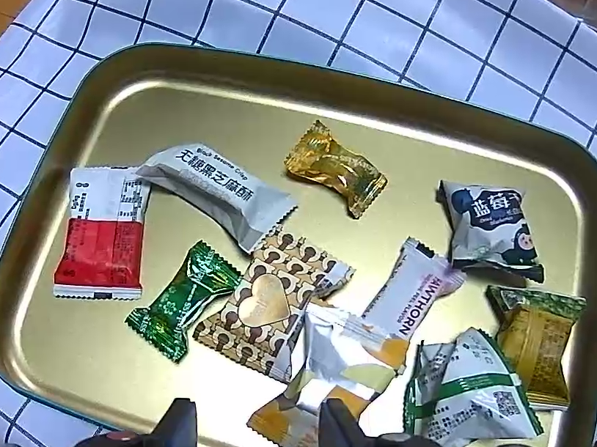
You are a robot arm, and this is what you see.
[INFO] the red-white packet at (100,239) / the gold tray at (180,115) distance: 9.1 cm
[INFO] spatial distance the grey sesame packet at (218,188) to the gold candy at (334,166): 6.2 cm
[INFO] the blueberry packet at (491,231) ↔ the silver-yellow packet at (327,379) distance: 10.9 cm
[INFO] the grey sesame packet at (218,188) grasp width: 3.1 cm
